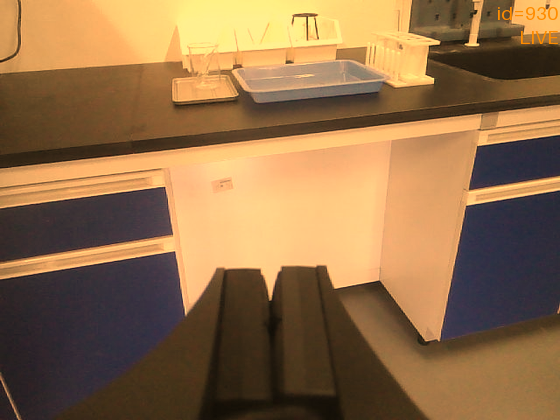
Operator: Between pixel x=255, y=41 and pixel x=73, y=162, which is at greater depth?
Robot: pixel x=255, y=41
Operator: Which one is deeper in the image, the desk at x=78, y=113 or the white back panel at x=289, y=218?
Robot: the white back panel
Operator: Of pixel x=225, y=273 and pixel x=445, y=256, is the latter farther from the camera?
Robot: yep
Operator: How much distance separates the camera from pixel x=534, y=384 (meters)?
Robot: approximately 1.135 meters
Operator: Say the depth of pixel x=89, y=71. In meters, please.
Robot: approximately 1.285 meters
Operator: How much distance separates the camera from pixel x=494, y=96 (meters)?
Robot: approximately 0.907 meters
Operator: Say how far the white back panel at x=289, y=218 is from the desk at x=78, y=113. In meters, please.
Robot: approximately 0.674 meters
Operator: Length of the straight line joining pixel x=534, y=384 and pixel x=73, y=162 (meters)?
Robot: approximately 1.235 meters
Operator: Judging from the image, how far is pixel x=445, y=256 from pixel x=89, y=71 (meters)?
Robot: approximately 1.133 meters
